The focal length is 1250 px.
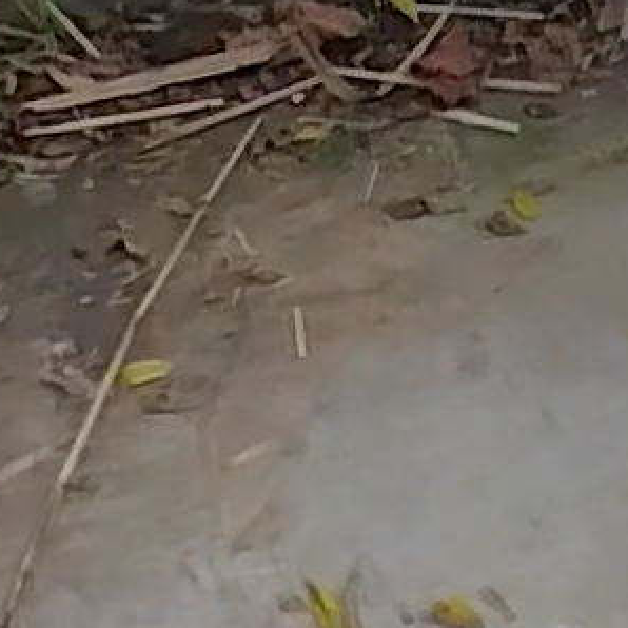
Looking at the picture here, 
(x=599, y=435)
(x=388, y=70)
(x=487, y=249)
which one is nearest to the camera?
(x=599, y=435)

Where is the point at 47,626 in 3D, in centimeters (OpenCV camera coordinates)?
(-16.7, 19.6, 81.0)

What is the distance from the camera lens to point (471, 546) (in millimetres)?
827

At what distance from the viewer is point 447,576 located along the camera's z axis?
2.665ft

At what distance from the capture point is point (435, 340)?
965mm

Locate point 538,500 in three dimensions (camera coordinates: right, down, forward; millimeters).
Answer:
(153, 127, 855)

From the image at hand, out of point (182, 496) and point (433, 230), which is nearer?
point (182, 496)

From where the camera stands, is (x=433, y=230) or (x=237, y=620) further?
(x=433, y=230)

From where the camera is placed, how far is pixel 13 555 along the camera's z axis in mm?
844

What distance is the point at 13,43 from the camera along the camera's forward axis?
1.211 m

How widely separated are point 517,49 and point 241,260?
0.389 meters

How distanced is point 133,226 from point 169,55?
0.267 metres

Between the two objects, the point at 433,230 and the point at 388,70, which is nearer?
the point at 433,230

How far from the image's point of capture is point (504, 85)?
1175mm

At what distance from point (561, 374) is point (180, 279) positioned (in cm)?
31.3

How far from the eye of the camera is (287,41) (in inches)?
47.32

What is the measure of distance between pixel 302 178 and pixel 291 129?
0.061m

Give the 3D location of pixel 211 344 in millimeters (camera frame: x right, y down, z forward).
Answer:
(-79, 23, 976)

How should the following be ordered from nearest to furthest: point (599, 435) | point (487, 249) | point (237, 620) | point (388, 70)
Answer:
point (237, 620), point (599, 435), point (487, 249), point (388, 70)

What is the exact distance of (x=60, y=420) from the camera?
915 mm

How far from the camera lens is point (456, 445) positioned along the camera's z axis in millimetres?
895

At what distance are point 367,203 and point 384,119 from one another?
11.6 centimetres

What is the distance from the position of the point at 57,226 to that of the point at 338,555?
1.349 ft
